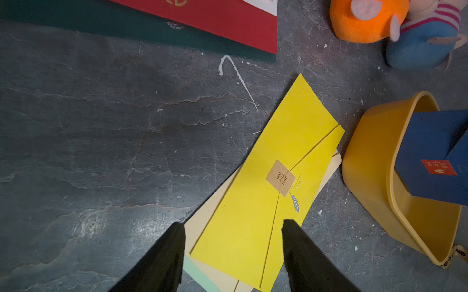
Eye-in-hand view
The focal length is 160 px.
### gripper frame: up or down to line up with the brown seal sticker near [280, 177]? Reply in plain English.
Shift down.

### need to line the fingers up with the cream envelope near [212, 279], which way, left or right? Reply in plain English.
Confirmed: left.

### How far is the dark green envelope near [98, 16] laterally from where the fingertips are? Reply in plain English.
Probably 104 mm to the left.

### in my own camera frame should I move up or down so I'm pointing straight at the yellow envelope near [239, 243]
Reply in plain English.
In the picture, down.

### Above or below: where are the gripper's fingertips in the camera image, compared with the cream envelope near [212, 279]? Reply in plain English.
In the camera image, the gripper's fingertips are above the cream envelope near [212, 279].

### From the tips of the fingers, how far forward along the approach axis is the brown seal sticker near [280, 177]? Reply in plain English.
95 mm in the pointing direction.

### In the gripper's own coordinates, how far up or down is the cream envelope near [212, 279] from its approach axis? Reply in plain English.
I'd say 106 mm down.

